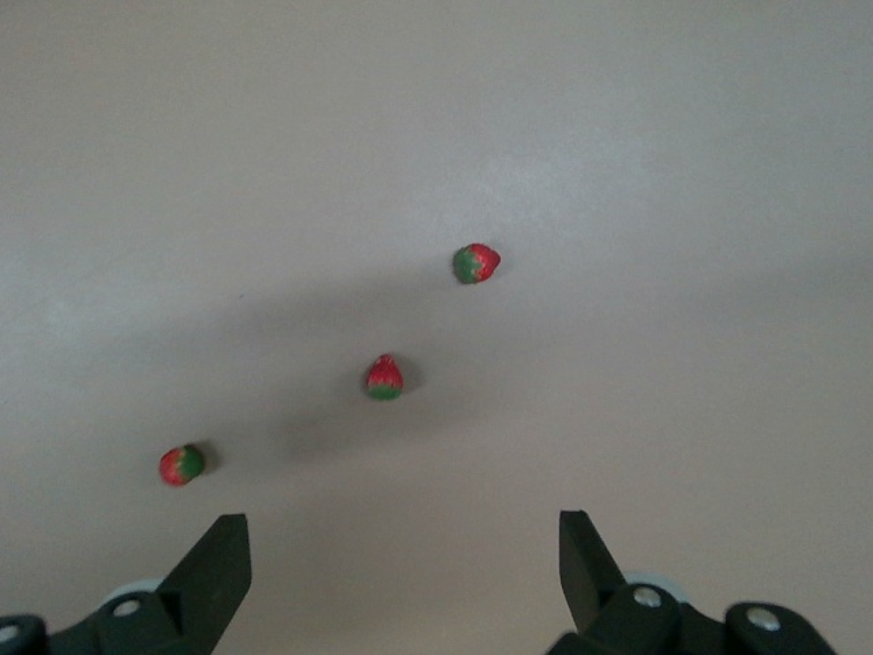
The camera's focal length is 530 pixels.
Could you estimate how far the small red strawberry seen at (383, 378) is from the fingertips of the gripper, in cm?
27.1 centimetres
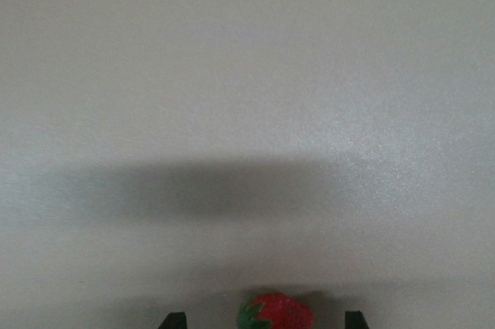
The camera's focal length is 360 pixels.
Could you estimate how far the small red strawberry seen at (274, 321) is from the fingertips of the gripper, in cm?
0.9 centimetres
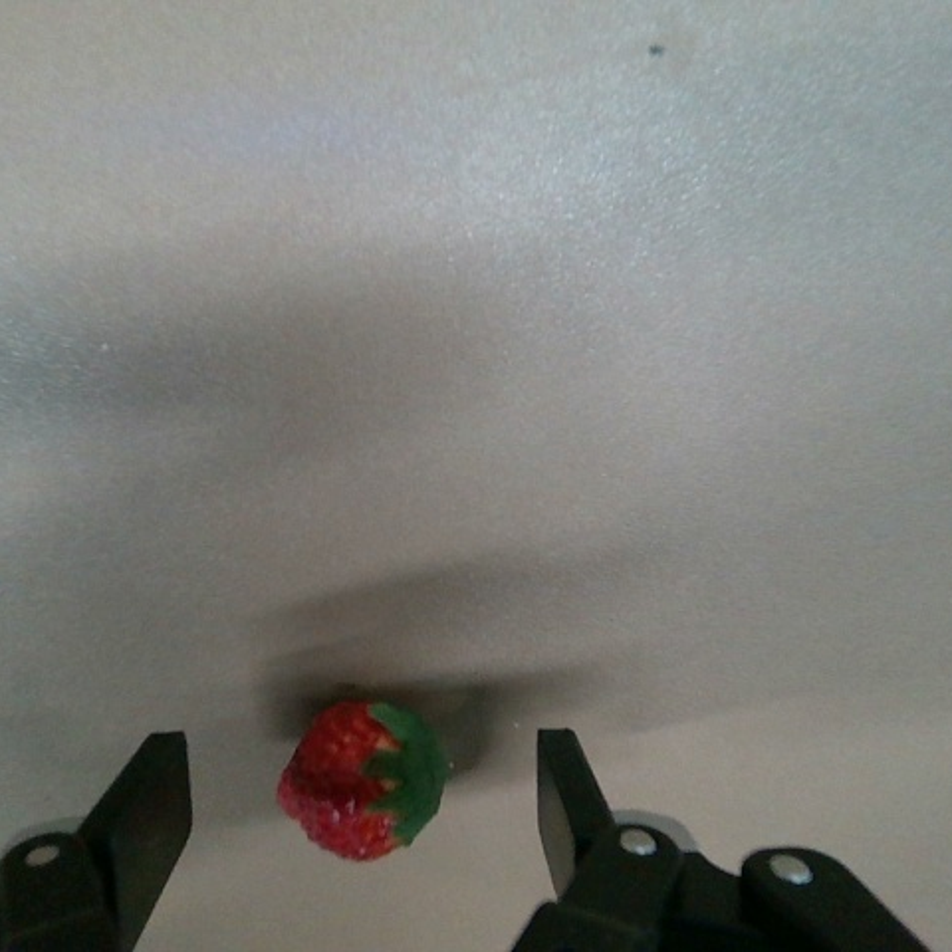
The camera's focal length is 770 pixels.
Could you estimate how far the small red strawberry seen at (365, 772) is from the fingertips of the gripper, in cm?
0.9 centimetres
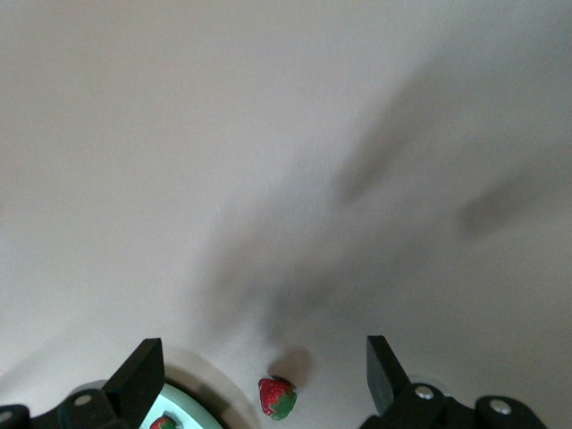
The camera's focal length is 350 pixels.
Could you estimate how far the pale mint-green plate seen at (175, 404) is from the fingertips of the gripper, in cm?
25.5 centimetres
